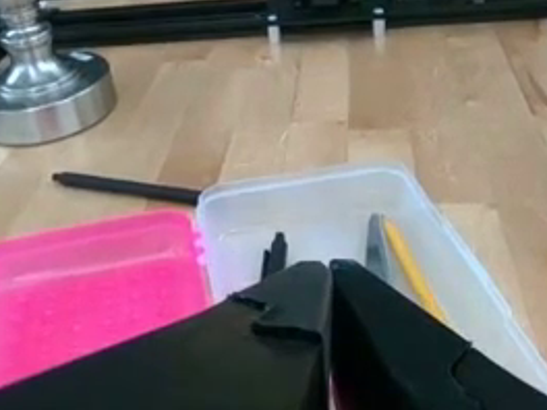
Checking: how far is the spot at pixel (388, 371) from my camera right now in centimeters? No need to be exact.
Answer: 7
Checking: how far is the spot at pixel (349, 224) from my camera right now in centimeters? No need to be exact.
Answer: 43
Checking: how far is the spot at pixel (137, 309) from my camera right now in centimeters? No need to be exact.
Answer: 39
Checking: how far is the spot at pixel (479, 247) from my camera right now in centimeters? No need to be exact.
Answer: 41
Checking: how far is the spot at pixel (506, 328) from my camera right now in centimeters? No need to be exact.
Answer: 31
